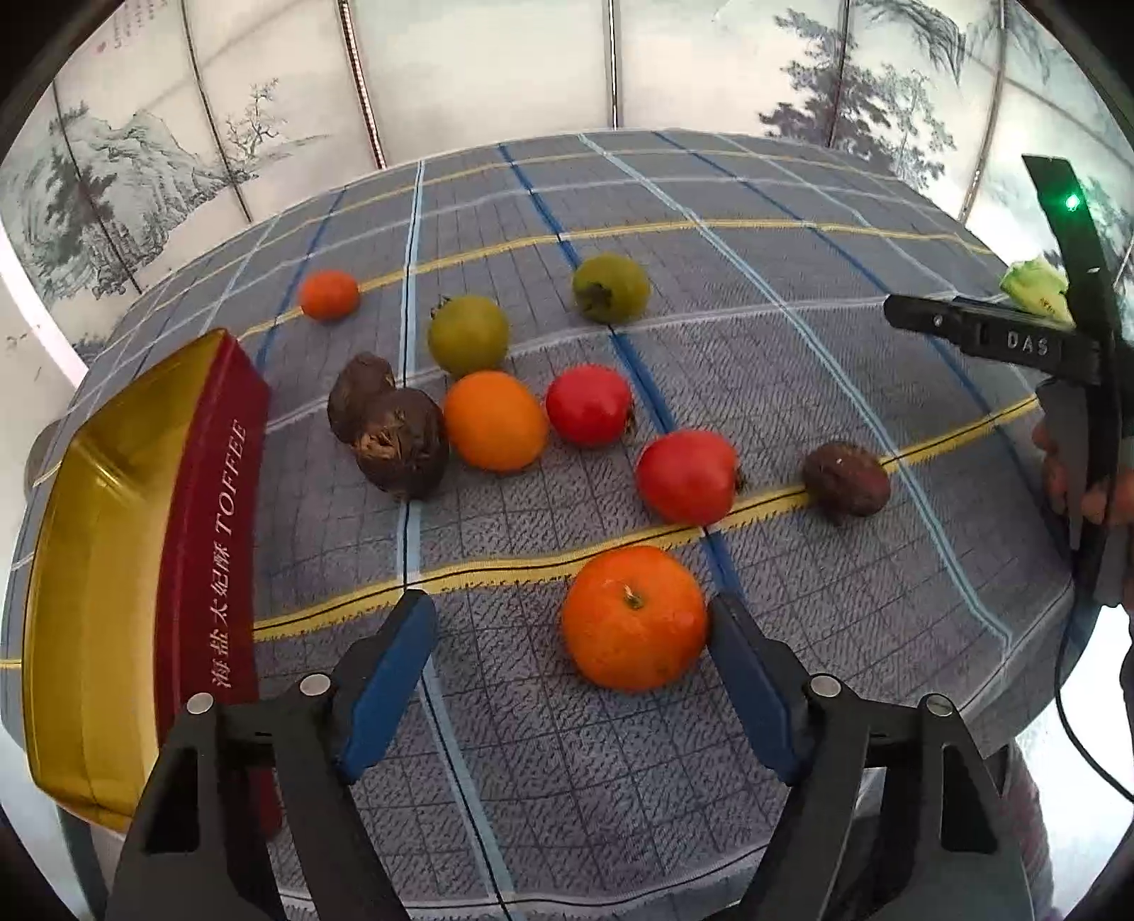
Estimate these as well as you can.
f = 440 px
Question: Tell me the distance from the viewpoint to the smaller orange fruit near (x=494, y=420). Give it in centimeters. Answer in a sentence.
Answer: Along the camera's viewing axis, the smaller orange fruit near (x=494, y=420) is 14.2 cm out.

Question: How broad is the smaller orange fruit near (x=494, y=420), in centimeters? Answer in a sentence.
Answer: A gripper closing on the smaller orange fruit near (x=494, y=420) needs an opening of about 3.2 cm.

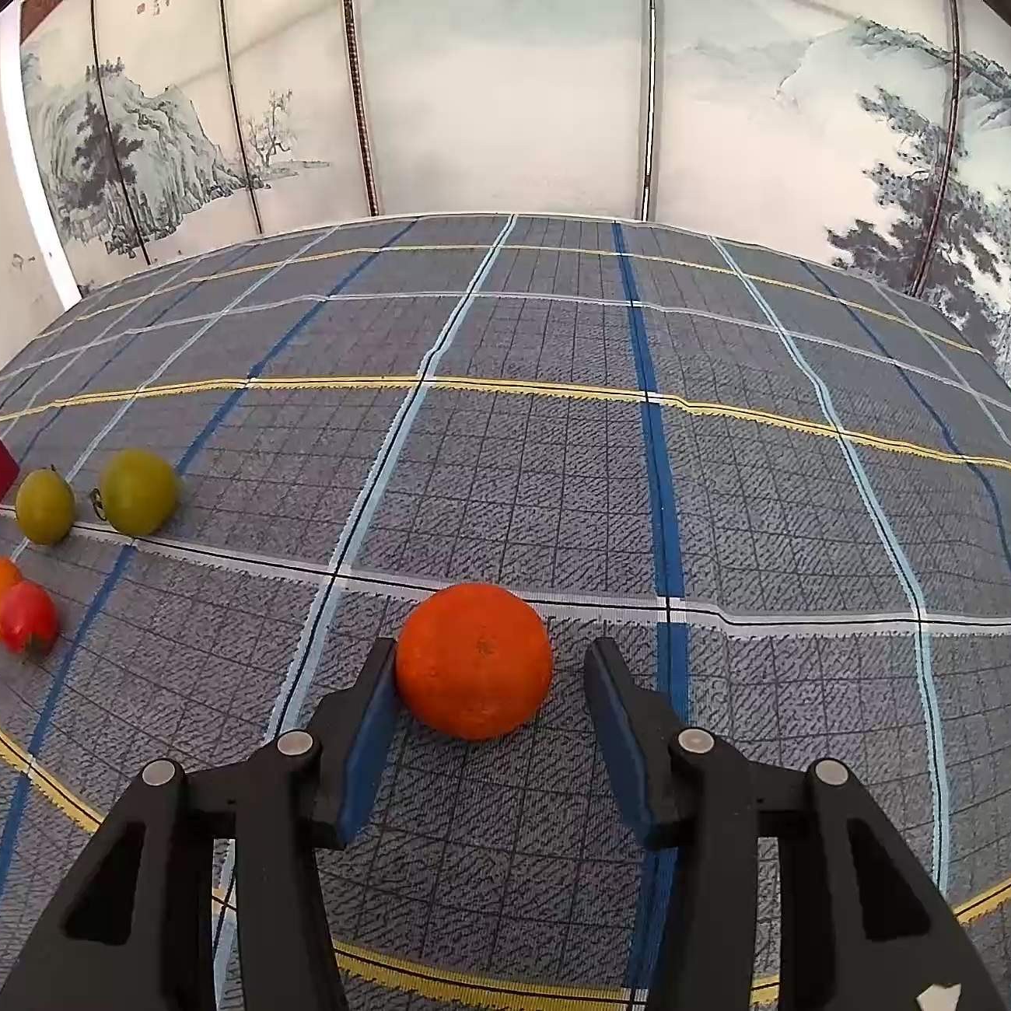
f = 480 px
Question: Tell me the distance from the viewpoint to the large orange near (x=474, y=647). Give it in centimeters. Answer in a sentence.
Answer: Along the camera's viewing axis, the large orange near (x=474, y=647) is 10.0 cm out.

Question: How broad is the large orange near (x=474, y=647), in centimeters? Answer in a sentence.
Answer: A gripper closing on the large orange near (x=474, y=647) needs an opening of about 3.5 cm.

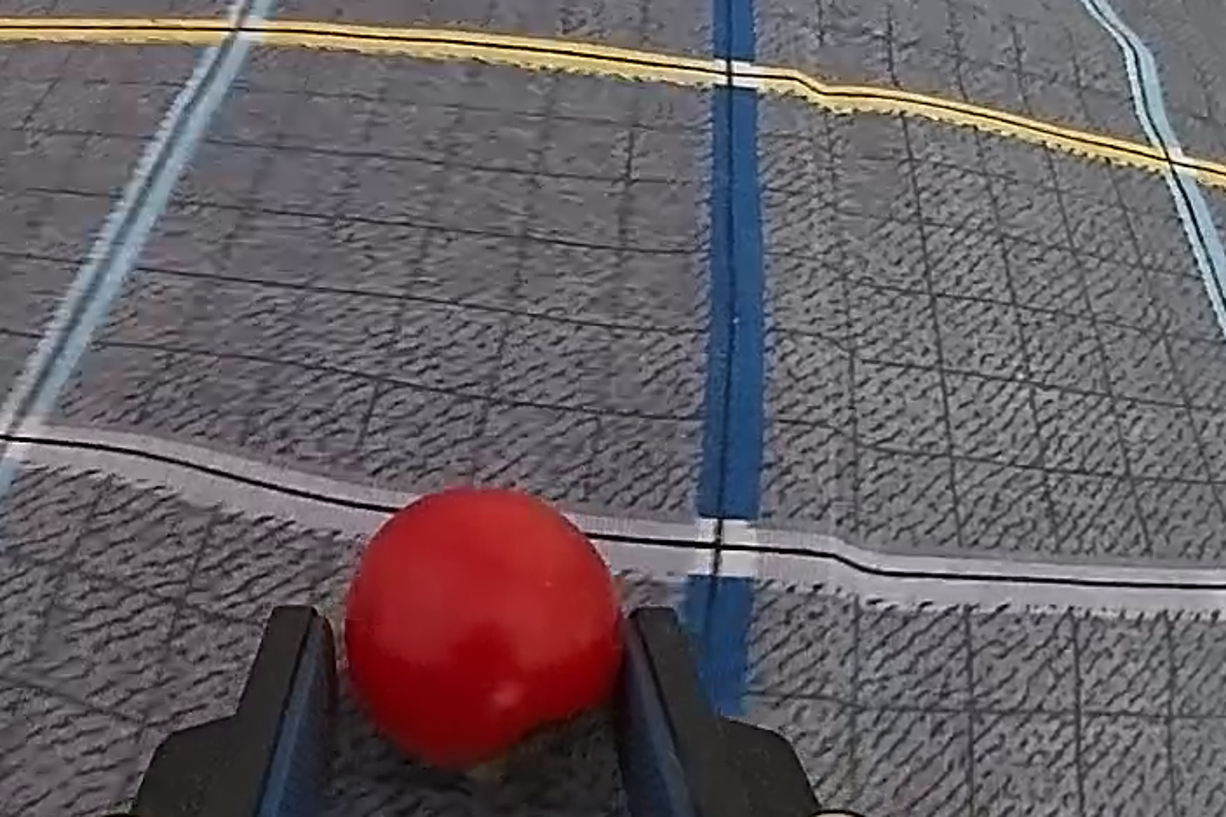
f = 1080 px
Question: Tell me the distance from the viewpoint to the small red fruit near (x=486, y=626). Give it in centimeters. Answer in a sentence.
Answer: Along the camera's viewing axis, the small red fruit near (x=486, y=626) is 10.6 cm out.

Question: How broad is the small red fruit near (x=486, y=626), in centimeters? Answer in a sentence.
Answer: A gripper closing on the small red fruit near (x=486, y=626) needs an opening of about 2.9 cm.

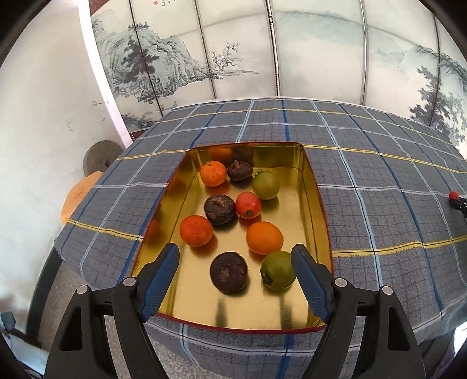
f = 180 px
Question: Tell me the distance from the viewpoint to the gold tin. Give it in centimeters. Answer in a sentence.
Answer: Along the camera's viewing axis, the gold tin is 16.3 cm out.

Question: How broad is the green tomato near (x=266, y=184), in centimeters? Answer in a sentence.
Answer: A gripper closing on the green tomato near (x=266, y=184) needs an opening of about 3.6 cm.

